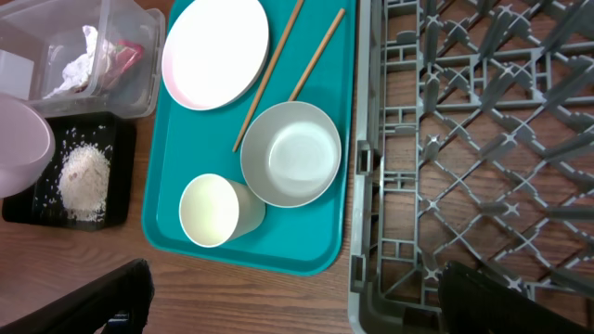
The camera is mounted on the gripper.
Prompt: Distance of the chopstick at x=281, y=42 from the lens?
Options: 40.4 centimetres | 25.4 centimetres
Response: 40.4 centimetres

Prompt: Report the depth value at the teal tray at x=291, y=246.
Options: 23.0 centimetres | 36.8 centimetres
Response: 36.8 centimetres

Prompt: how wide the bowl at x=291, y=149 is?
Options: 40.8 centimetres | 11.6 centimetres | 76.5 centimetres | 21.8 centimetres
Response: 11.6 centimetres

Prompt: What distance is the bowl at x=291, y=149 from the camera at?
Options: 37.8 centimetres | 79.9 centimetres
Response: 37.8 centimetres

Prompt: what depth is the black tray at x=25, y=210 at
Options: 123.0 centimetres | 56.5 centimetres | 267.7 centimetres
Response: 56.5 centimetres

